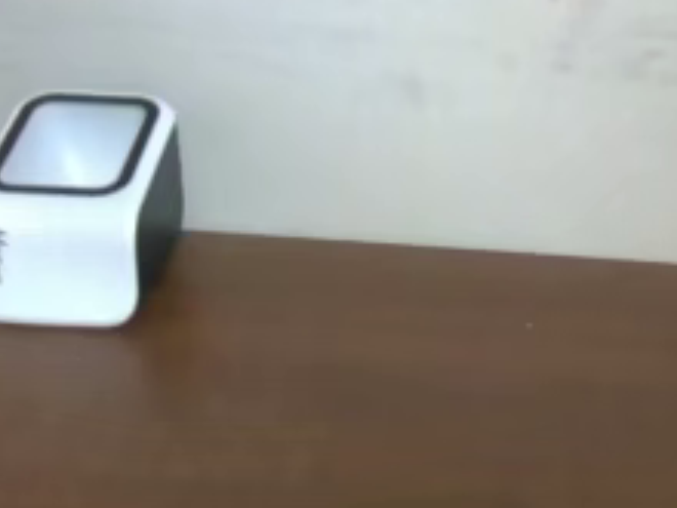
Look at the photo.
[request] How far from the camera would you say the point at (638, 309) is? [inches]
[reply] around 22in
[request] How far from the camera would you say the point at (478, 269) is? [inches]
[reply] around 24in
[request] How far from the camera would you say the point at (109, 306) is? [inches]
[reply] around 21in
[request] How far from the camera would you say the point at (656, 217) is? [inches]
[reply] around 24in
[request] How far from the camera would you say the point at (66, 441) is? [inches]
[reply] around 18in
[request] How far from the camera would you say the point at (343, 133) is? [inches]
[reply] around 24in
